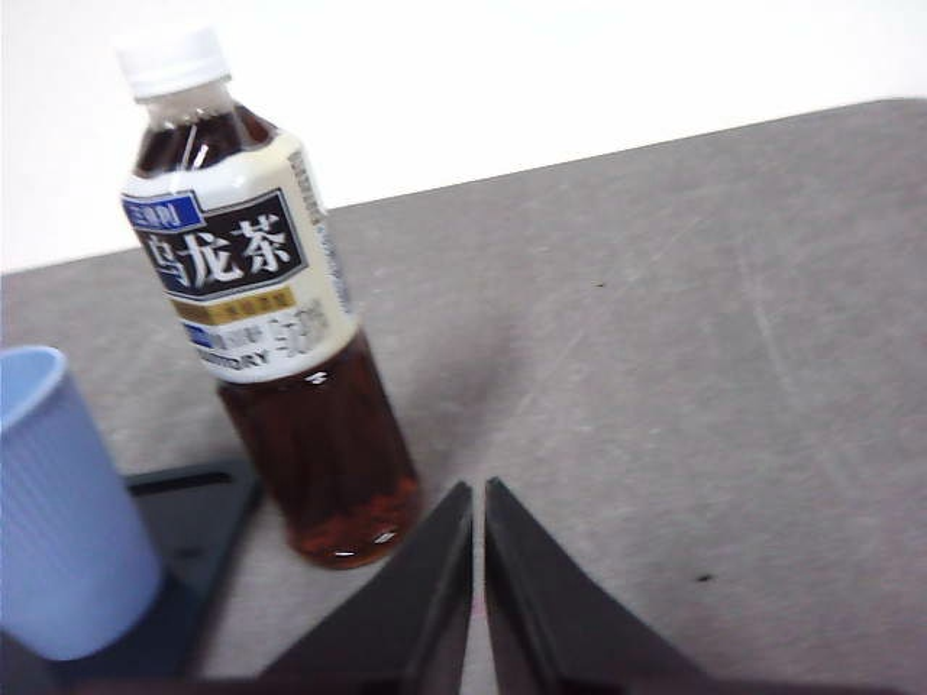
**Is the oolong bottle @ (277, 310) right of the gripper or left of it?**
Left.

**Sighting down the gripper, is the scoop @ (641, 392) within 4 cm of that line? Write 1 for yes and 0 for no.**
I can't answer that: there isn't a scoop in the photo.

